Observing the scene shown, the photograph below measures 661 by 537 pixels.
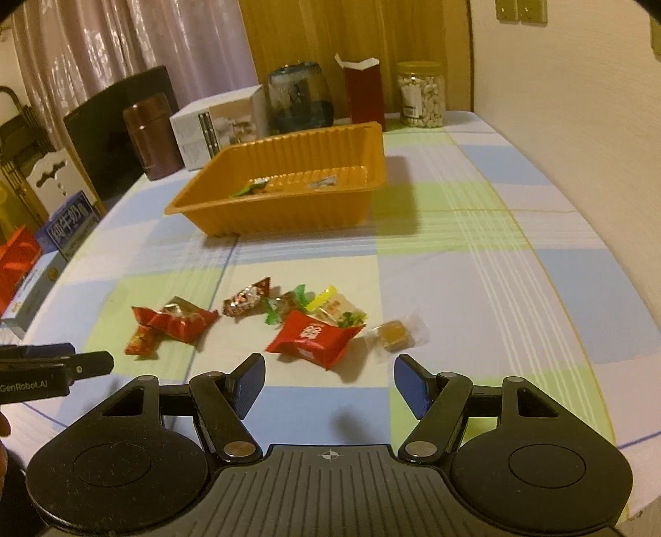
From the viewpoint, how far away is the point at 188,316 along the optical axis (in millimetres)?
264

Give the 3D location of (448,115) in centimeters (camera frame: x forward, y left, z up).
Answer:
(59.8, -27.6, 39.8)

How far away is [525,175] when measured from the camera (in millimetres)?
383

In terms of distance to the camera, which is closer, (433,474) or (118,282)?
(433,474)

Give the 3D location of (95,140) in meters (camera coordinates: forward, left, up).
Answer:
(0.708, 0.761, 0.479)

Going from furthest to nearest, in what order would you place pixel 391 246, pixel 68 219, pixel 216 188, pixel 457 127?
pixel 68 219
pixel 457 127
pixel 216 188
pixel 391 246

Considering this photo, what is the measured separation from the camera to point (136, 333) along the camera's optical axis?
10.47 inches

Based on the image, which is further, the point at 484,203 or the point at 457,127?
the point at 457,127

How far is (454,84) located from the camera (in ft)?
1.86

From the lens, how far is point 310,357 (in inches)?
8.97

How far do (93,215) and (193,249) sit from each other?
31.36 inches

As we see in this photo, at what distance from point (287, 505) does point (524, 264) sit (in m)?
0.31

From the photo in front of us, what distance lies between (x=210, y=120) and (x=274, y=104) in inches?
5.17

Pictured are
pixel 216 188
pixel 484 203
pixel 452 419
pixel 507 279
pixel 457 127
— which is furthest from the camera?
pixel 457 127

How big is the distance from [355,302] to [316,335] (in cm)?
6.4

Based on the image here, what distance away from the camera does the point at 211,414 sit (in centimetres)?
7.0

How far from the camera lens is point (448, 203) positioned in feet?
1.18

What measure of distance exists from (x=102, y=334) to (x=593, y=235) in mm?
614

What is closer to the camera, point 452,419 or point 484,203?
point 452,419

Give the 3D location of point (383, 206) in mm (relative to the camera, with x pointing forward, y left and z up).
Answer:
(372, -68, 100)

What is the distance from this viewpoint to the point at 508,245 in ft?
0.95

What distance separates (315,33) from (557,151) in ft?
1.74

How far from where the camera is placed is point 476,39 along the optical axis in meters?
0.46
